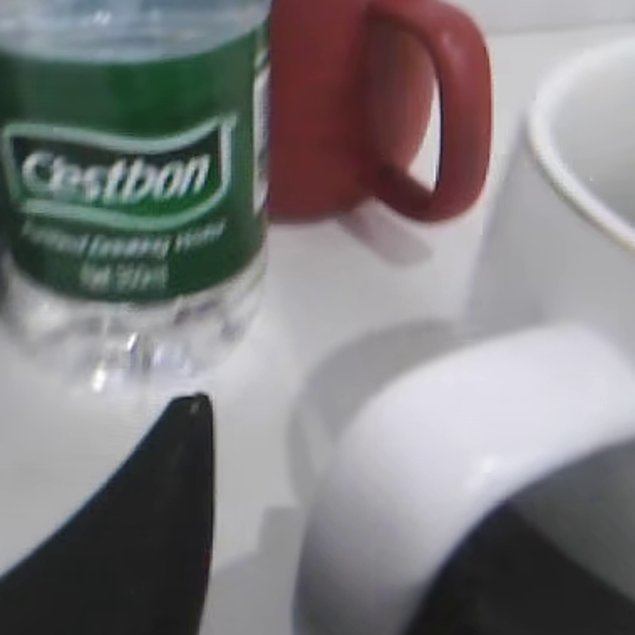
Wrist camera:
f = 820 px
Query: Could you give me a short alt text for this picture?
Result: A gripper's view of a water bottle with a green label, a red mug and a white mug on a white surface.
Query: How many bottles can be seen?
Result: One bottle.
Query: Is the handle at pixel <453, 481> less than 2.9 cm away from the gripper tips or not?
Result: no
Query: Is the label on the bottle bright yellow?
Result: No, the bottle's label is green.
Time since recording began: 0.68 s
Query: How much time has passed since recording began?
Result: 0.68 s
